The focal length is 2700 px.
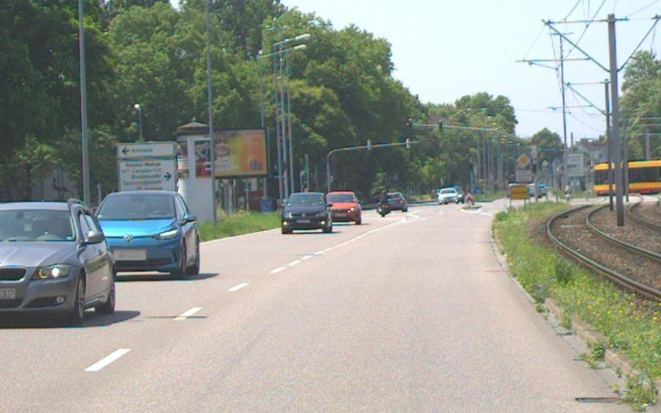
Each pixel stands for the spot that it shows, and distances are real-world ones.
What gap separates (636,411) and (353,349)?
656cm

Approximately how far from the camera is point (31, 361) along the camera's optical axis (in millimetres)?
23220

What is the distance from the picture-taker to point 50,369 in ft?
72.5

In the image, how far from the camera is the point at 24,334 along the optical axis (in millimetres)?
27043

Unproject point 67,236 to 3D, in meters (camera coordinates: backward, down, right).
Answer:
(-31.49, 0.35, -3.06)

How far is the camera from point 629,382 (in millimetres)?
20851

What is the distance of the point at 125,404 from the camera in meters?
18.7

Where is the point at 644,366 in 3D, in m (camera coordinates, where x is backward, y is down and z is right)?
(-22.44, 1.33, 2.62)

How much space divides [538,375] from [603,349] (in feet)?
10.2

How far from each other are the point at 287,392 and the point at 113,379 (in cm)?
191

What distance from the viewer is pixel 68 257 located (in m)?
31.4

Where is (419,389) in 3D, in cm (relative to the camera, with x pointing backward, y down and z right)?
(-2041, 138, 67)

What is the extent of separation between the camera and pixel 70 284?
30949 mm

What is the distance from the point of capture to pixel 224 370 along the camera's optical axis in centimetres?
2209

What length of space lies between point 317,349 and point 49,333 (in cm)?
359

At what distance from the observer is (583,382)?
69.1 feet
